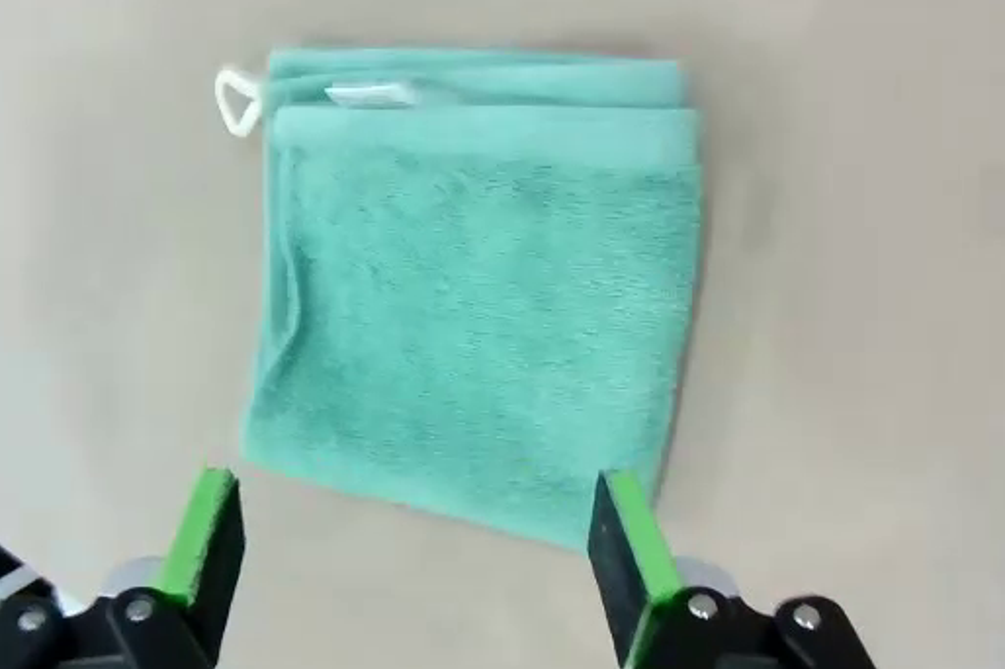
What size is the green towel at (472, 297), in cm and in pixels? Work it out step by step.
True span ≈ 18.5 cm
Edges: (460, 517), (486, 52)
Span in the image = √((486 − 460)² + (517 − 52)²) = 466 px
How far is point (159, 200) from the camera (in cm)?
34.2
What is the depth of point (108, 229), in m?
0.36
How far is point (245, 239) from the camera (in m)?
0.32
